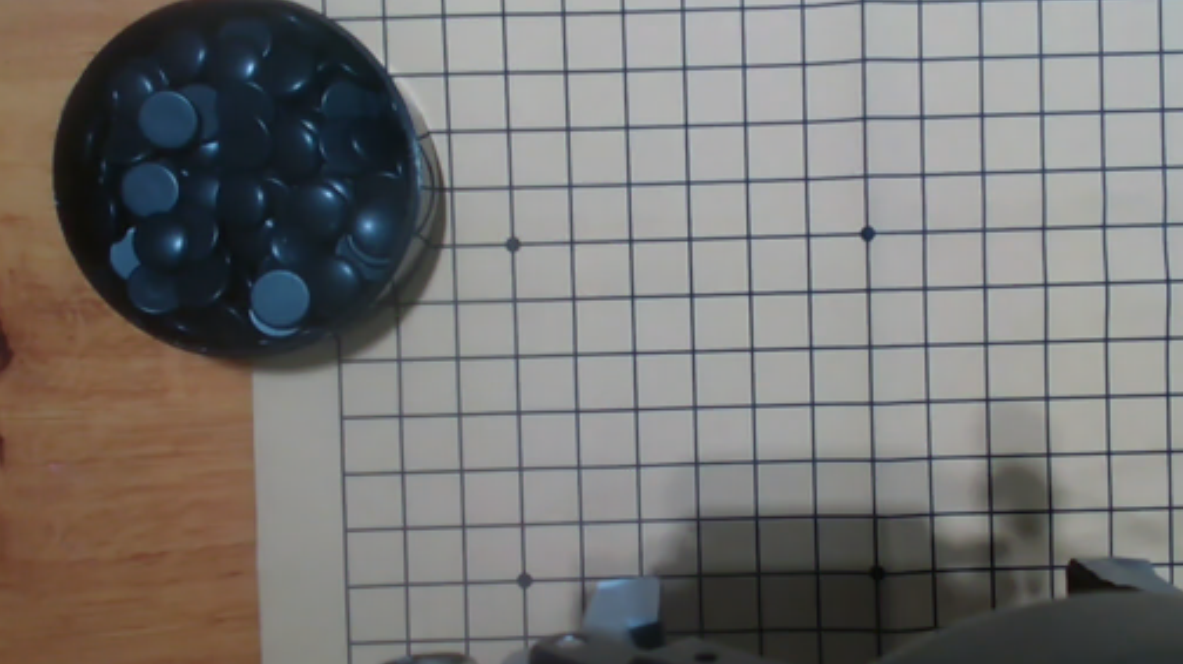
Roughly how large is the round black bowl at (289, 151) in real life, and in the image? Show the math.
Actual span ≈ 13.1 cm
Edges: (109, 42), (365, 311)
Apparent span = √((365 - 109)² + (311 - 42)²) = 371 px
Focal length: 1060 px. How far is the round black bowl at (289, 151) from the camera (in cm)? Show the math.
Depth = focal length · actual span / apparent span = 1060 · 13.1 / 371 = 37.4 cm
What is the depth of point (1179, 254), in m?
0.424
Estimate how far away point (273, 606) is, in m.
0.430
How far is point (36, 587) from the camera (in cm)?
43.1
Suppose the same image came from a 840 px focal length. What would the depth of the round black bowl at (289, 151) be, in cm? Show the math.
Depth = focal length · actual span / apparent span = 840 · 13.1 / 371 = 29.7 cm
